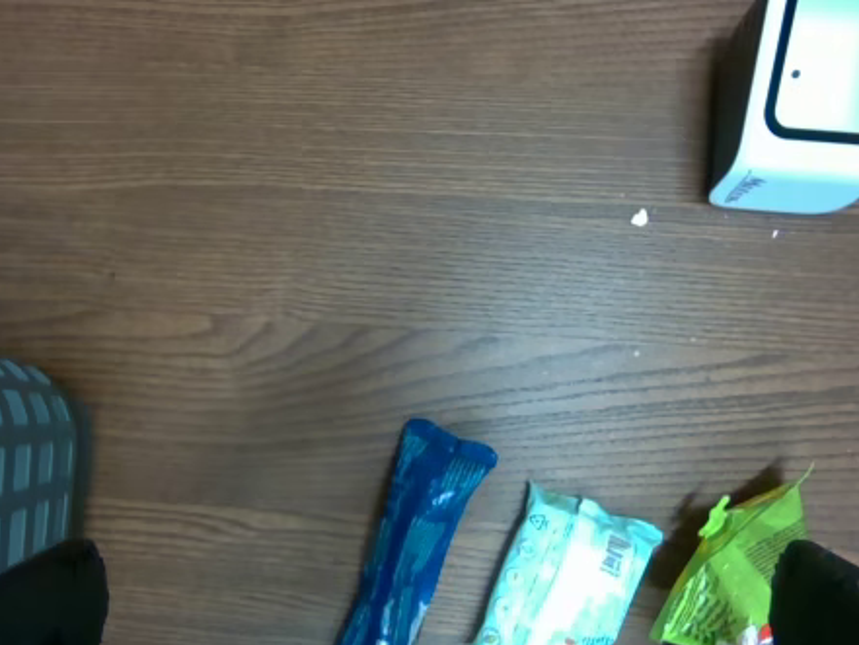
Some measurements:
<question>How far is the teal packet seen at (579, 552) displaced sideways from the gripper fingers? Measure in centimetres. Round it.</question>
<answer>9 cm to the right</answer>
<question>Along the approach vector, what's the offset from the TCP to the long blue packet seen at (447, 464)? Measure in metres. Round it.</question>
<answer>0.24 m</answer>
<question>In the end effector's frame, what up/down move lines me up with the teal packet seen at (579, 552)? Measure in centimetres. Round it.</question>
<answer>20 cm down</answer>
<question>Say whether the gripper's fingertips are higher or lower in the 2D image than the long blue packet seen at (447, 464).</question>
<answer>lower</answer>
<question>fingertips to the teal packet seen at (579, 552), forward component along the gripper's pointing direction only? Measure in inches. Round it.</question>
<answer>8 in</answer>
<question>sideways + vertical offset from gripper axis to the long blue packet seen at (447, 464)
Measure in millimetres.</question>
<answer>10 mm to the right; 154 mm down</answer>
